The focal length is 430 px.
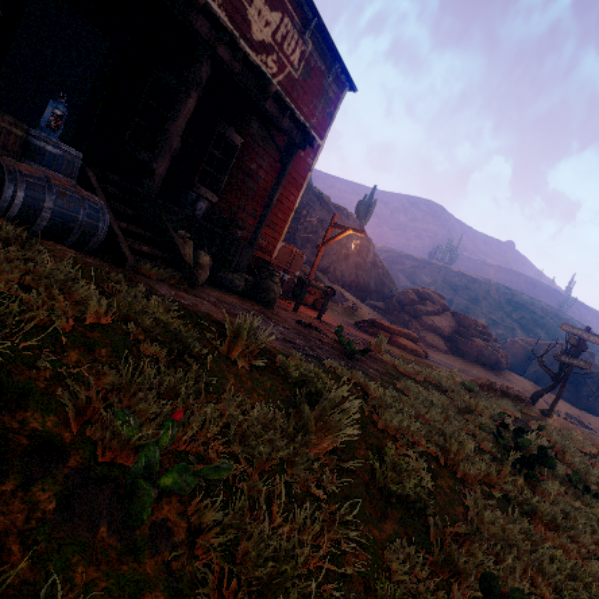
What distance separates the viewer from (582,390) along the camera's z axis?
3638cm

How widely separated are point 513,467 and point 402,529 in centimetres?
321

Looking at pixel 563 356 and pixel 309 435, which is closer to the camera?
pixel 309 435

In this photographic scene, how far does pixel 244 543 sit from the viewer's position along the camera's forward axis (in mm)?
1816

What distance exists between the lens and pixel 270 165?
1231 centimetres

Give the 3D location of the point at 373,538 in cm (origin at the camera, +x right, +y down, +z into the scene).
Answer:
(44, 141, 247)

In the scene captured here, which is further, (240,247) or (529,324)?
(529,324)

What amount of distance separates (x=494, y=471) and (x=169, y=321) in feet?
11.9

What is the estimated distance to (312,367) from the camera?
4.02 meters

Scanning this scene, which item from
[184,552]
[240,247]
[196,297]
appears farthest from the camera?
[240,247]

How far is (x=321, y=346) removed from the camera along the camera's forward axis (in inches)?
257

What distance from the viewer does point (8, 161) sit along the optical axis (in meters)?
3.96

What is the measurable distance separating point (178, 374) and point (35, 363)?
737 mm

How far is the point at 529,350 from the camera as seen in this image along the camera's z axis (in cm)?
4126

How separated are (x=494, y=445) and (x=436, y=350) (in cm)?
2116

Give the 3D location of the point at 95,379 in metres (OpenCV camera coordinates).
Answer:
(-0.99, 0.40, 2.18)

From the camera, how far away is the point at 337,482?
2639mm

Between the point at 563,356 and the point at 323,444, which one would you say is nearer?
the point at 323,444

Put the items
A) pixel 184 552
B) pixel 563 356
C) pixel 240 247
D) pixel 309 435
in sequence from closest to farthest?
1. pixel 184 552
2. pixel 309 435
3. pixel 240 247
4. pixel 563 356

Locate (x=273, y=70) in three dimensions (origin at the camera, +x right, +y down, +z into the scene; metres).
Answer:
(-0.61, -5.68, 11.00)

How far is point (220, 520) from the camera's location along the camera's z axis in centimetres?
180

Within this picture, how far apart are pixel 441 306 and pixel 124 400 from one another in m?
30.2

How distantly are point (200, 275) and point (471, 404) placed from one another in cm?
501
